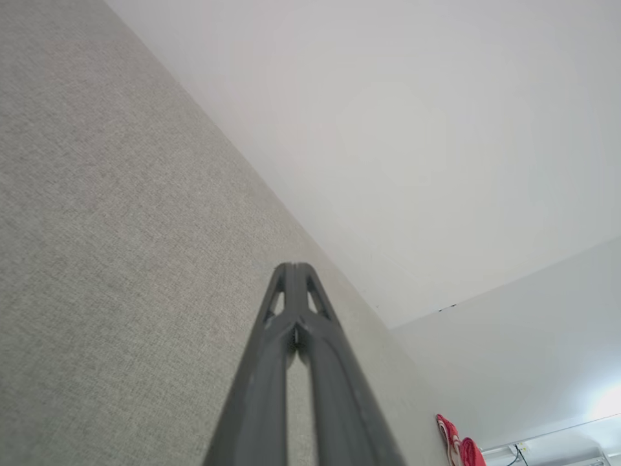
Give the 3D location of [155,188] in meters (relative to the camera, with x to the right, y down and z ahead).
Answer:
(-0.122, -0.036, 0.243)

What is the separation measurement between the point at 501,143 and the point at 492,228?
204mm

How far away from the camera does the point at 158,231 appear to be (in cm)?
22.3

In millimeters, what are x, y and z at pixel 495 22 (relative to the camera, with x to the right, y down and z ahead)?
(275, -312, 462)

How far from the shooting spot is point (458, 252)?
752mm

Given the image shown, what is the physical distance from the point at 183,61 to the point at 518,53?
0.54 meters

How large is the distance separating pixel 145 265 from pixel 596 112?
2.390ft

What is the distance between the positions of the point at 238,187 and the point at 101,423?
257 millimetres

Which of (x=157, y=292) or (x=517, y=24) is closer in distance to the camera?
(x=157, y=292)

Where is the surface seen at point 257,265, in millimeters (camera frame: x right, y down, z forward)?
(-52, 31, 305)

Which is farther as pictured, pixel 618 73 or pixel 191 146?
pixel 618 73

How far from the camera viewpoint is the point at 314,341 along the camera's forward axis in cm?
7.5

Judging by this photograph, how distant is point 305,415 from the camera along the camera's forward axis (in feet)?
0.85

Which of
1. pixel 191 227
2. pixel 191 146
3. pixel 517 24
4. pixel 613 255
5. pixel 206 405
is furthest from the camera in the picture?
pixel 613 255

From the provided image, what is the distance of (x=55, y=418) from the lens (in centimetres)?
13.2

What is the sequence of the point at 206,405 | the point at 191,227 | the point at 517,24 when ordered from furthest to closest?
the point at 517,24 > the point at 191,227 > the point at 206,405

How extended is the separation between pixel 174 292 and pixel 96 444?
0.09 meters

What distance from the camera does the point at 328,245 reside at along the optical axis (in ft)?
2.42

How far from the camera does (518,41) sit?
475 mm

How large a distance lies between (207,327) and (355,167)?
0.48 meters

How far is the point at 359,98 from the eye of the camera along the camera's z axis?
0.55 meters

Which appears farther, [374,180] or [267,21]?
[374,180]

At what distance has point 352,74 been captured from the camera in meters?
0.53
